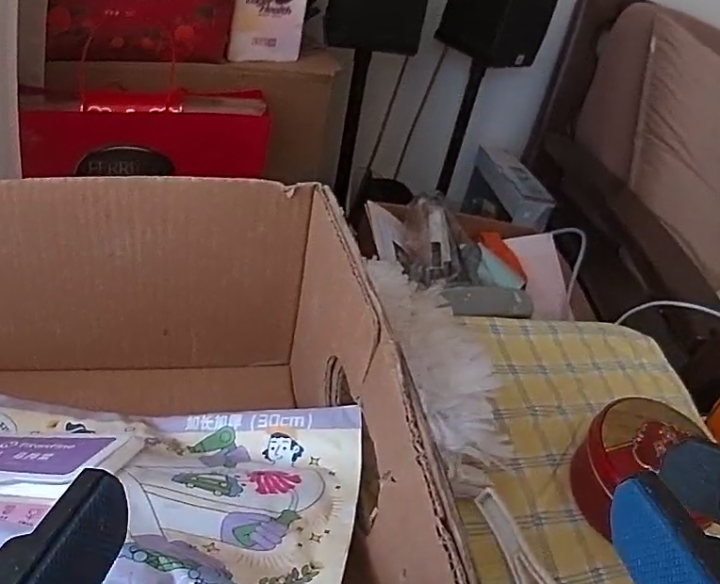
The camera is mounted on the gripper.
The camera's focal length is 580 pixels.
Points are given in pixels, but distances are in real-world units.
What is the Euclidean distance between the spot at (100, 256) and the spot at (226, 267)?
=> 3.0 inches
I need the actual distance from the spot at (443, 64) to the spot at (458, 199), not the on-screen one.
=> 13.0 inches
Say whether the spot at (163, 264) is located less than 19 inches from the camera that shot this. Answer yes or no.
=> yes
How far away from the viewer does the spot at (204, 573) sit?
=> 7.5 inches
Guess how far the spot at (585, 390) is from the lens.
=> 17.6 inches
